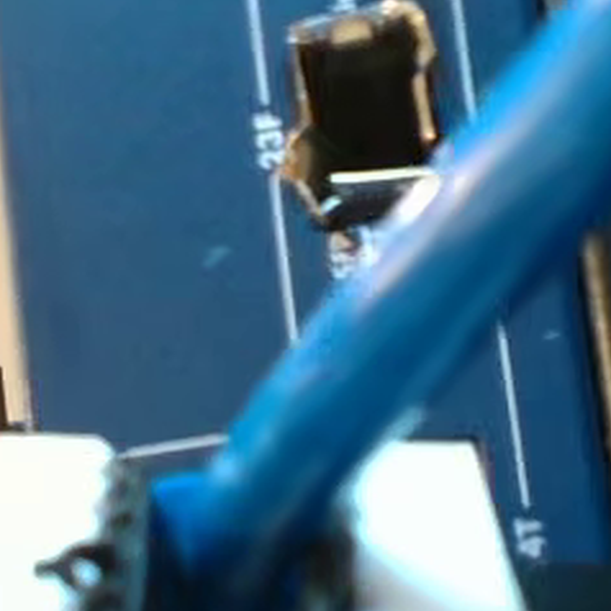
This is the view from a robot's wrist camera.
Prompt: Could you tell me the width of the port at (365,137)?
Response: 1.0 cm.

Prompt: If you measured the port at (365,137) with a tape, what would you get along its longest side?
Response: 1.7 cm.

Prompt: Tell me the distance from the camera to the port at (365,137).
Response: 12.0 cm.

